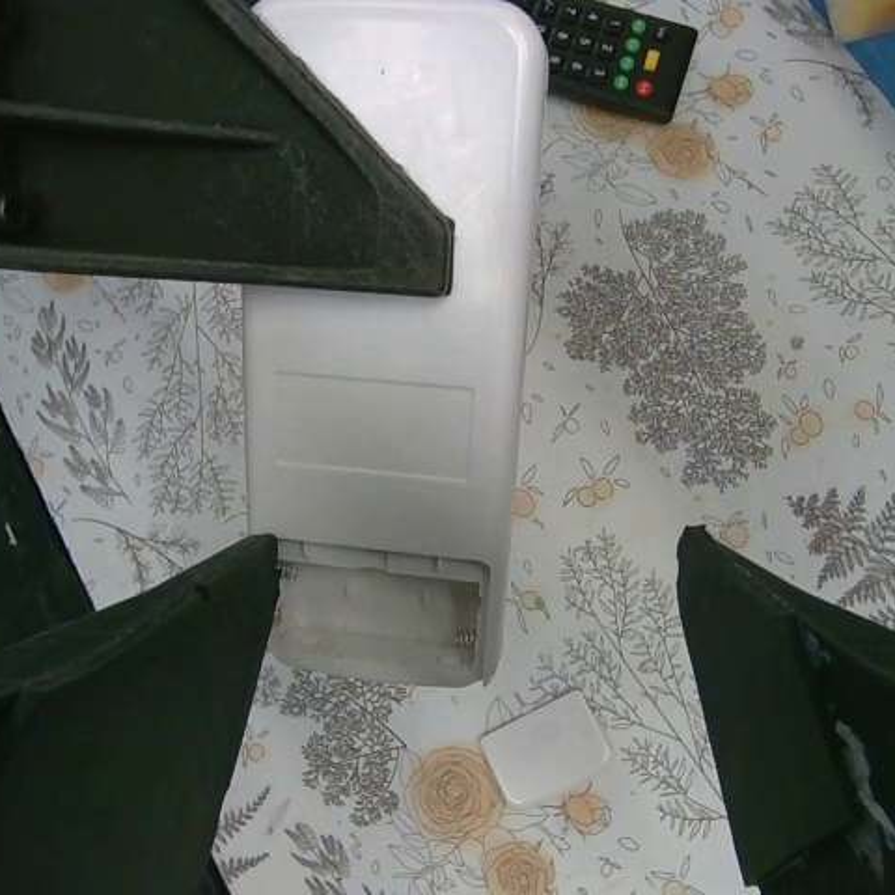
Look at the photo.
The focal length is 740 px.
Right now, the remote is 11 inches from the gripper tips.
